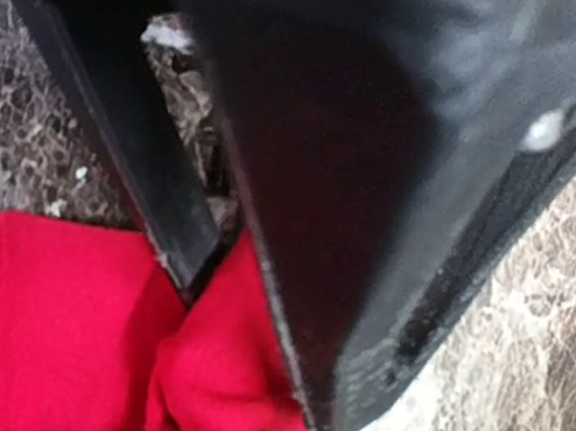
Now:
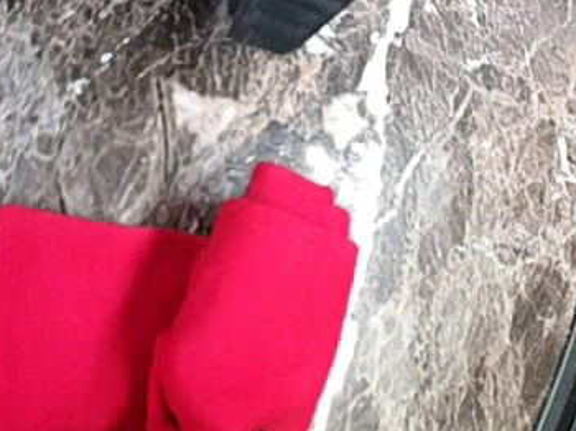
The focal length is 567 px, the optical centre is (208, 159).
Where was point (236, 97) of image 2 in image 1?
[226, 194]
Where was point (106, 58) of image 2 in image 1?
[81, 173]
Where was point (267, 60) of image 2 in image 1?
hidden
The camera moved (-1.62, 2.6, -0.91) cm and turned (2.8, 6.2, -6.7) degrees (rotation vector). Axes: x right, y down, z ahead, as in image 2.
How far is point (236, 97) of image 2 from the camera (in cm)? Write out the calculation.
Same point in image 1: (226, 194)
Lens distortion: small
With the camera's turn undone = (226, 194) rotated by (-2.8, -6.2, 6.7) degrees = (159, 220)
Shift in y = 220 − 97 = 123 px
Pixels from centre = 220 − 159 = 61 px
Depth = (focal length × move down − pixels from centre × move ahead) / shift = (567 × 2.6 − 61 × (-0.91)) / 123 = (1474.2 − (-55.51)) / 123 = 1529.71 / 123 = 12.4 cm
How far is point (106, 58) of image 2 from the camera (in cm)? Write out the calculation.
Same point in image 1: (81, 173)
Lens distortion: small
With the camera's turn undone = (81, 173) rotated by (-2.8, -6.2, 6.7) degrees = (12, 183)
Shift in y = 183 − 58 = 125 px
Pixels from centre = 183 − 159 = 24 px
Depth = (focal length × move down − pixels from centre × move ahead) / shift = (567 × 2.6 − 24 × (-0.91)) / 125 = (1474.2 − (-21.84)) / 125 = 1496.04 / 125 = 12.0 cm
